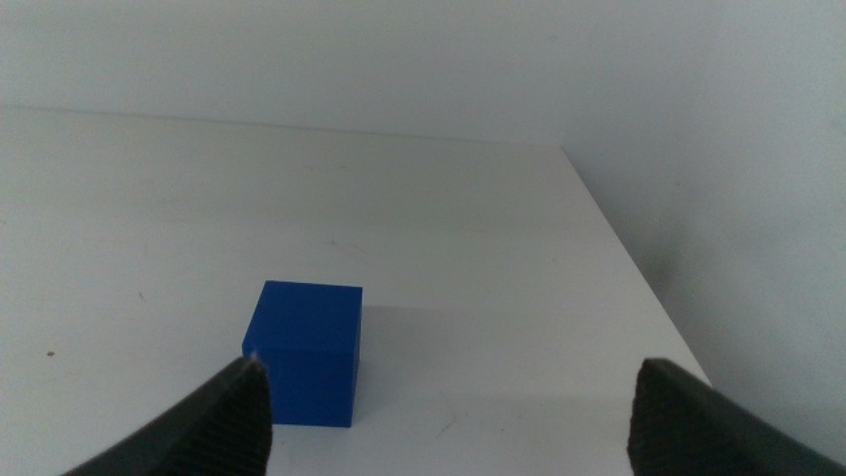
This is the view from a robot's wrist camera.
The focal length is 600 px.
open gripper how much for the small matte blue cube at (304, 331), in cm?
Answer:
5.1
